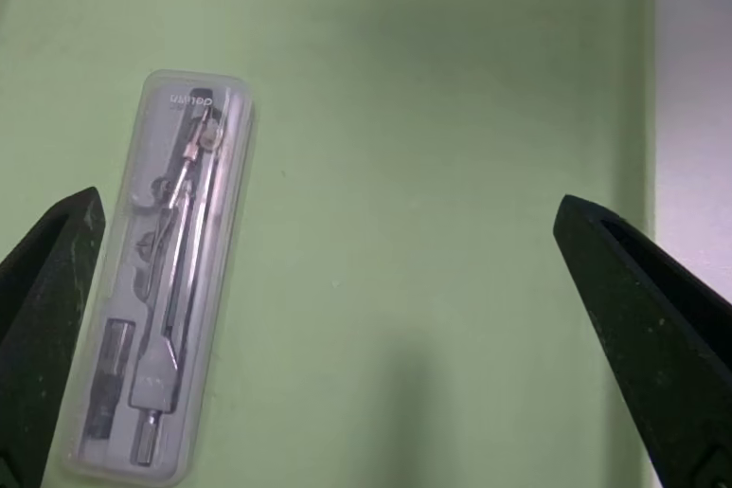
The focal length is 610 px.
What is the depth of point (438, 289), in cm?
18.8
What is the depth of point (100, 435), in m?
0.174
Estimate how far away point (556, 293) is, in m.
0.185
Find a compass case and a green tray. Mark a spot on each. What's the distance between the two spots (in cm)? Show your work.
Compass case: at (173, 280), depth ≈ 18.4 cm
Green tray: at (438, 76), depth ≈ 20.6 cm
Difference in the image plane ≈ 10.8 cm
Depth difference = 20.6 - 18.4 = 2.2 cm
Straight-line distance = √(difference in the image plane² + depth difference²) = √(10.8² + 2.2²) = 11.0 cm
